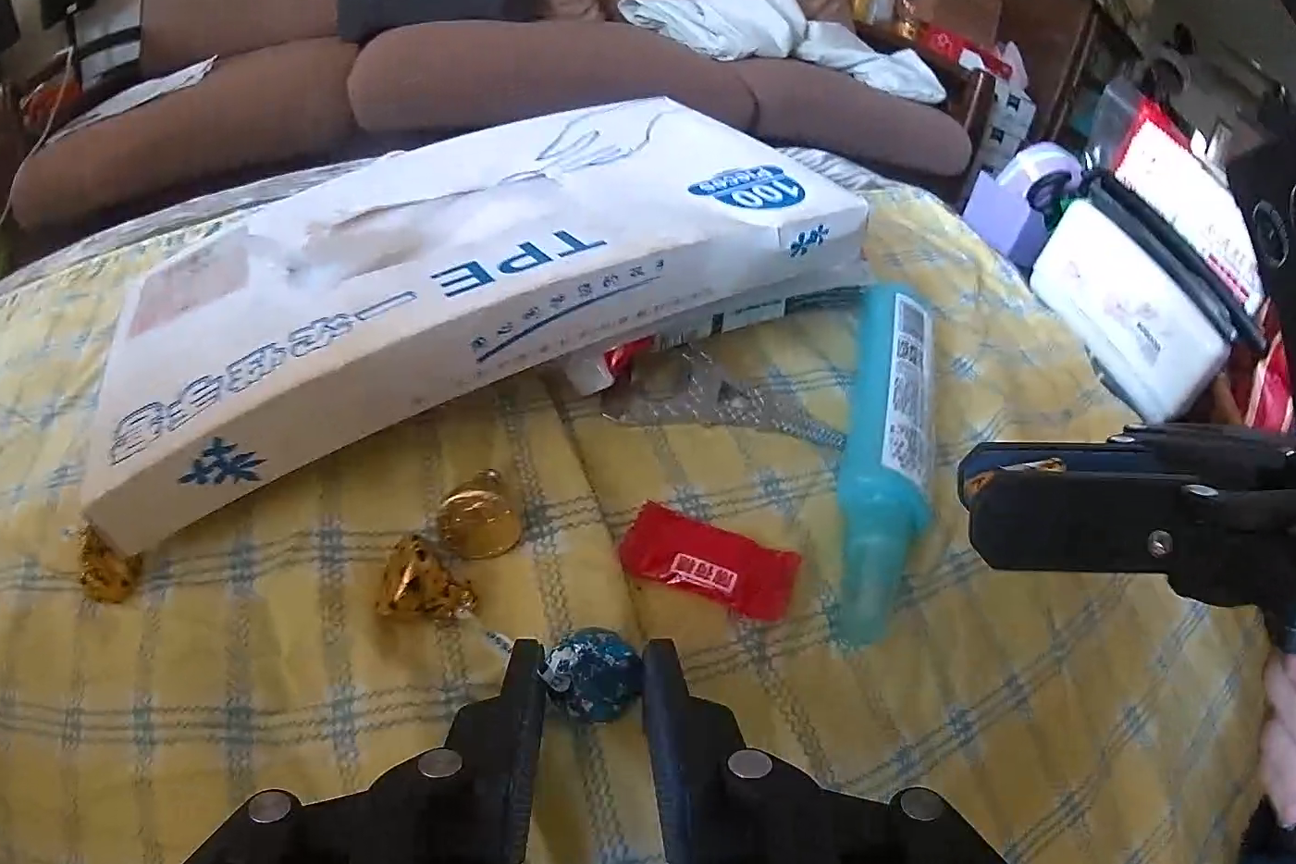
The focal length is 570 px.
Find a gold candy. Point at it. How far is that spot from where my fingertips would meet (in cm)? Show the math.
Where the fingertips would meet: at (589, 654), depth ≈ 13.1 cm
Gold candy: at (477, 512), depth ≈ 14.3 cm
Ahead = object depth - fingertip depth = 14.3 - 13.1 = 1.2 cm
Right of the fingertips ≈ -2.9 cm
Down from the fingertips ≈ -3.3 cm
Distance = √(ahead² + right² + down²) = √(1.2² + (-2.9)² + (-3.3)²) = 4.6 cm
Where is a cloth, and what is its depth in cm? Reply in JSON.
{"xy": [139, 724], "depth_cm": 10.3}
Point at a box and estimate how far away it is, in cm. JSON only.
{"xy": [442, 269], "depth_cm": 14.7}
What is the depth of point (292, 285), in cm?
15.0
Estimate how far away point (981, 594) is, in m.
0.157
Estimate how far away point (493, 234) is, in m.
0.158
